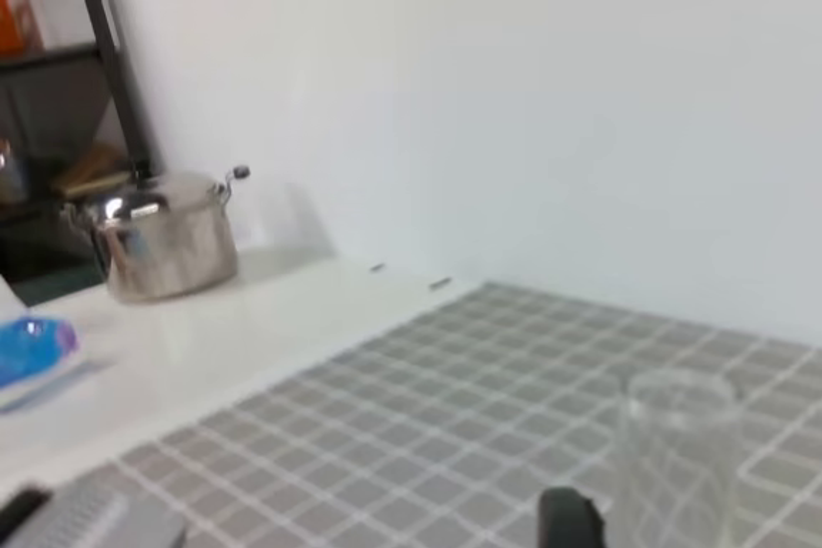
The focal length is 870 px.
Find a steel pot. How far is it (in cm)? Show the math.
Position in the image: (160, 231)
Edge pixels: (155, 177), (184, 293)
Apparent span = sqrt((184 - 155)^2 + (293 - 177)^2) = 120 px
Actual span ≈ 17.0 cm
Depth = focal length * actual span / apparent span = 870 * 17.0 / 120 = 123.2 cm
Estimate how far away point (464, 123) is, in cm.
100.1
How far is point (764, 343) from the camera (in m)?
0.802
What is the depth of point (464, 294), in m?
1.053
